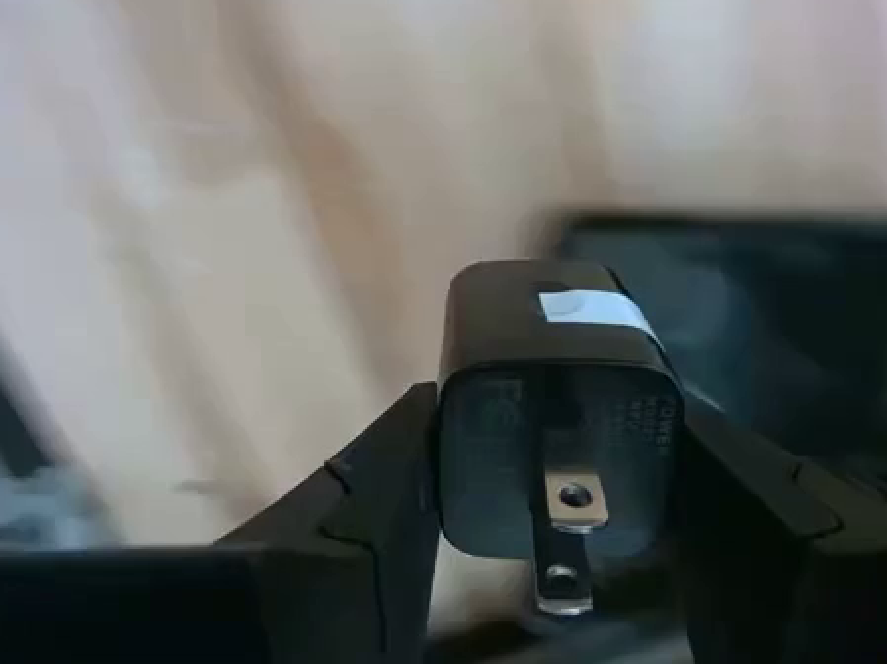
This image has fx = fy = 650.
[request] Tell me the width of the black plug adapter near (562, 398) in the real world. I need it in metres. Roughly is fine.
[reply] 0.03
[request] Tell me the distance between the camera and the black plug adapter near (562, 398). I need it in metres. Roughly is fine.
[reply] 0.09
